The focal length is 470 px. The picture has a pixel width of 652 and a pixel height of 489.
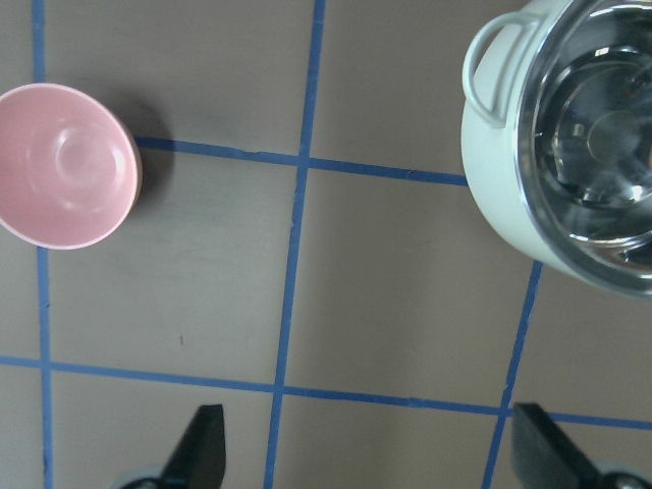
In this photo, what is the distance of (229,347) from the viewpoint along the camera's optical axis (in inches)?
19.00

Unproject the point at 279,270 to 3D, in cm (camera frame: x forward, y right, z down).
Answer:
(46.4, -5.0, 2.6)

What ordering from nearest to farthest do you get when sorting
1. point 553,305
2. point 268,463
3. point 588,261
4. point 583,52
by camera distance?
point 588,261
point 583,52
point 553,305
point 268,463

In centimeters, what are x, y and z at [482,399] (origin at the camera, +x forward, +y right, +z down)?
(49.9, 16.1, 16.6)

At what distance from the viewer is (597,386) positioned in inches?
19.55

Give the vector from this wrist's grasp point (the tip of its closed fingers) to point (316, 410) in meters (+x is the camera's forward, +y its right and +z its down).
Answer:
(0.339, -0.027, 0.118)

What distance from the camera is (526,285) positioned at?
47.0 cm

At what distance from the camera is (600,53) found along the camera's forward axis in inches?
14.74

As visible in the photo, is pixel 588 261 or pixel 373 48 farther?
pixel 373 48

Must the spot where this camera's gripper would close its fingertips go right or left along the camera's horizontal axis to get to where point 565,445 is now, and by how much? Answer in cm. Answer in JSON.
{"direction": "right", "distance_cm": 4.7}

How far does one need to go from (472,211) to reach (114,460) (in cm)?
46.2

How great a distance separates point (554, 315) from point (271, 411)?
309 mm

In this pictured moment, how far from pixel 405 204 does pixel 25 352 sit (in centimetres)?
41.4

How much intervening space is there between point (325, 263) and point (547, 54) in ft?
0.849

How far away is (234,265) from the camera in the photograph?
18.19 inches

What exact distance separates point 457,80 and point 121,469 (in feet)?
1.742

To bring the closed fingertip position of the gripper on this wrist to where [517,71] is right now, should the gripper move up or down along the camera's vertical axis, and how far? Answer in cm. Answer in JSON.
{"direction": "up", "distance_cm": 17.2}

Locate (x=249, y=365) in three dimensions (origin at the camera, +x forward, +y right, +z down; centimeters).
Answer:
(48.7, -8.4, 12.6)

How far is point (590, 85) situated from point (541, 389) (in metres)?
0.306

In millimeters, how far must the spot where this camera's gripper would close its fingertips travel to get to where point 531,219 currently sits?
222

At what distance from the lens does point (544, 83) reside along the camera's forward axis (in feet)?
1.003

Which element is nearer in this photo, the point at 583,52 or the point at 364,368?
the point at 583,52

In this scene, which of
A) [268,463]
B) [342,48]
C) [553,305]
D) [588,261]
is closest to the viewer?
[588,261]

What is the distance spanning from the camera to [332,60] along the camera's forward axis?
1.376ft

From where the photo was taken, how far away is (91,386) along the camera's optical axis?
1.612 ft

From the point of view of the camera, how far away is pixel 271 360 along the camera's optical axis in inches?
19.14

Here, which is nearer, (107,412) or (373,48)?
(373,48)
